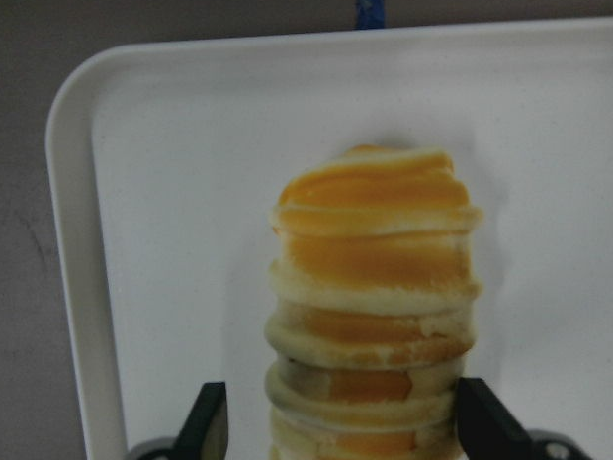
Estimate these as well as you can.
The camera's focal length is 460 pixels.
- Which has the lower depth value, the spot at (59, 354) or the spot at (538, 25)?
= spot at (538, 25)
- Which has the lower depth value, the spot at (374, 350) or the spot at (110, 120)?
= spot at (374, 350)
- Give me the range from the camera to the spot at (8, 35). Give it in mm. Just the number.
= 166
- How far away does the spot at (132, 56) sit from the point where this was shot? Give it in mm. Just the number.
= 156
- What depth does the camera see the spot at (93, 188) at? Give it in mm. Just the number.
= 171
